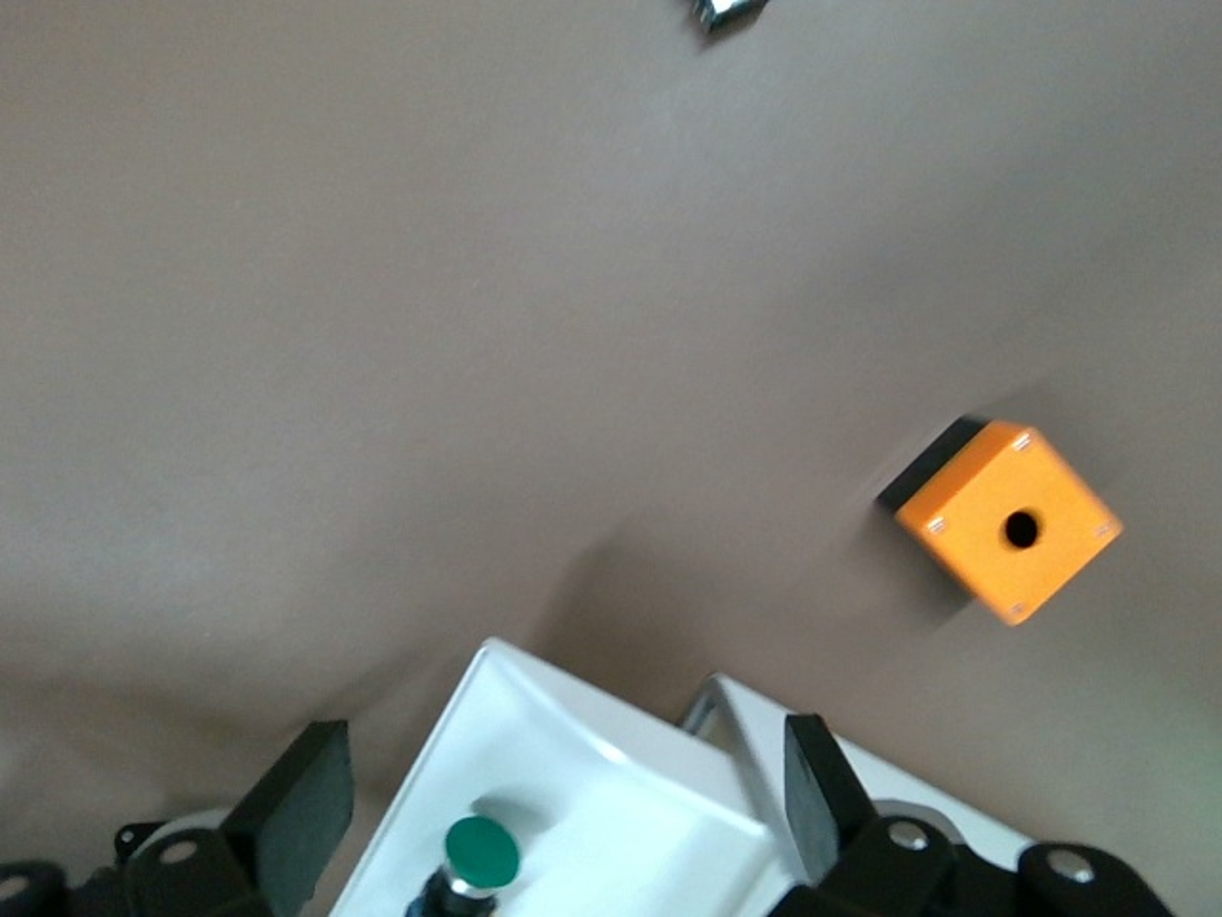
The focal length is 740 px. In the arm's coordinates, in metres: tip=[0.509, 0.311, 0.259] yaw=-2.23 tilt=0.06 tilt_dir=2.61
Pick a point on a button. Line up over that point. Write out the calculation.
Button: at (476, 849)
Where the gripper would land: (588, 488)
Gap right in the image ≈ -0.053 m
Gap up in the image ≈ -0.149 m
Image right, in the arm's axes = (cos(yaw), sin(yaw)) = (cos(-2.23), sin(-2.23)) = (-0.612, -0.790)
Image up, in the arm's axes = (-sin(yaw), cos(yaw)) = (0.790, -0.612)
Move = gap right × image right + gap up × image up = -0.053 × (-0.612, -0.790) + (-0.149) × (0.790, -0.612) = (-0.085, 0.133) m
Goal = tip + move = (0.509, 0.311) + (-0.085, 0.133) = (0.424, 0.444) m
Distance to move = √((-0.085)² + 0.133²) = 0.158 m
Lined up before moving (within 0.02 m)? 0.158 ≥ 0.02, so no
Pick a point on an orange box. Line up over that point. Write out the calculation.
Orange box: at (1009, 520)
Where the gripper would land: (588, 488)
Gap right in the image ≈ 0.213 m
Gap up in the image ≈ -0.009 m
Image right, in the arm's axes = (cos(yaw), sin(yaw)) = (cos(-2.23), sin(-2.23)) = (-0.612, -0.790)
Image up, in the arm's axes = (-sin(yaw), cos(yaw)) = (0.790, -0.612)
Move = gap right × image right + gap up × image up = 0.213 × (-0.612, -0.790) + (-0.009) × (0.790, -0.612) = (-0.137, -0.163) m
Goal = tip + move = (0.509, 0.311) + (-0.137, -0.163) = (0.372, 0.148) m
Distance to move = √((-0.137)² + (-0.163)²) = 0.213 m
Lined up before moving (within 0.02 m)? 0.213 ≥ 0.02, so no
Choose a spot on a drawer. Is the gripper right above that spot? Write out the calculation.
Drawer: at (594, 772)
Where the gripper would land: (588, 488)
Gap right in the image ≈ 0.001 m
Gap up in the image ≈ -0.124 m
Image right, in the arm's axes = (cos(yaw), sin(yaw)) = (cos(-2.23), sin(-2.23)) = (-0.612, -0.790)
Image up, in the arm's axes = (-sin(yaw), cos(yaw)) = (0.790, -0.612)
Move = gap right × image right + gap up × image up = 0.001 × (-0.612, -0.790) + (-0.124) × (0.790, -0.612) = (-0.099, 0.075) m
Goal = tip + move = (0.509, 0.311) + (-0.099, 0.075) = (0.410, 0.386) m
Distance to move = √((-0.099)² + 0.075²) = 0.124 m
Lined up (within 0.02 m)? 0.124 ≥ 0.02, so no
